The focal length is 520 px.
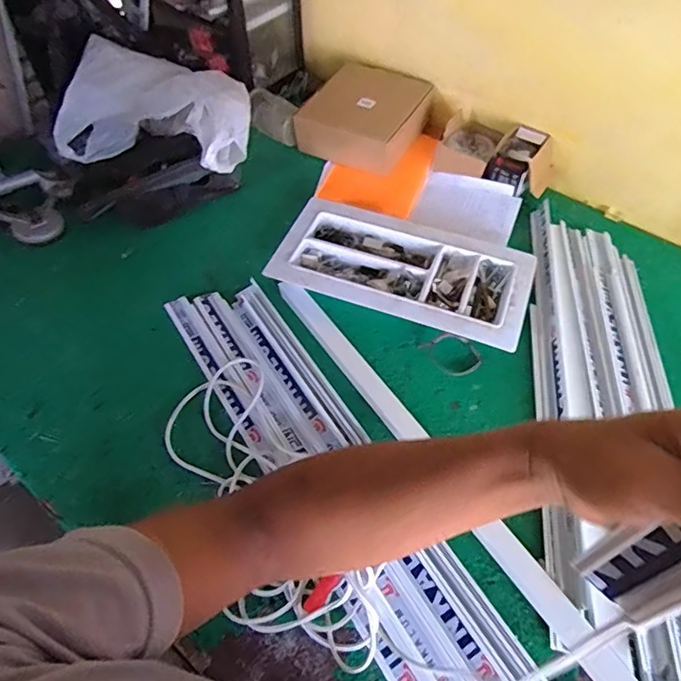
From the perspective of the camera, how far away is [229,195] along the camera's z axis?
1162mm

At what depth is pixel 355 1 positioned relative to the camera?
123.9cm

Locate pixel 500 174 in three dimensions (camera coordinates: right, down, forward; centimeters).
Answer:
(35.9, -37.3, 117.0)

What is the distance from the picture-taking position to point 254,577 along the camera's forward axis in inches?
13.81

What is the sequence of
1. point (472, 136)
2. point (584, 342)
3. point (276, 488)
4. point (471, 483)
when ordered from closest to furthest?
point (471, 483), point (276, 488), point (584, 342), point (472, 136)

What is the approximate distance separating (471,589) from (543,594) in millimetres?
99

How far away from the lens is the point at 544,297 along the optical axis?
1.017 metres

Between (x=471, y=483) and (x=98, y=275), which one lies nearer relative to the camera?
(x=471, y=483)

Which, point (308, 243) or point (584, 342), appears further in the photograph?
point (308, 243)

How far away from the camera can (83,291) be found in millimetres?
1017

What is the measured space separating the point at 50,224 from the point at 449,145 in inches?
35.09

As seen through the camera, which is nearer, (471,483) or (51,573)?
(51,573)

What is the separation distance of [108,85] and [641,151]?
1.094 metres

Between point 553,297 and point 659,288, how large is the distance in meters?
0.243

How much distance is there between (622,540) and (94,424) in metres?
0.815

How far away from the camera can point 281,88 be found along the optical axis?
4.537 ft

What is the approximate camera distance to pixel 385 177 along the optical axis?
3.973 ft

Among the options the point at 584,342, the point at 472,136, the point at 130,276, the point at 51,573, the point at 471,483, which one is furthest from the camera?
the point at 472,136

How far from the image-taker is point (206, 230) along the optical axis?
1112mm

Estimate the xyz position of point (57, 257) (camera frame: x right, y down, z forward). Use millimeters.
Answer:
(-583, -171, 1072)

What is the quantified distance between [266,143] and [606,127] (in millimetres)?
776

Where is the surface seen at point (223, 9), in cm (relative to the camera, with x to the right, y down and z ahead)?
(-27.3, -77.5, 121.6)

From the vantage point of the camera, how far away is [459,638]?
69.6cm
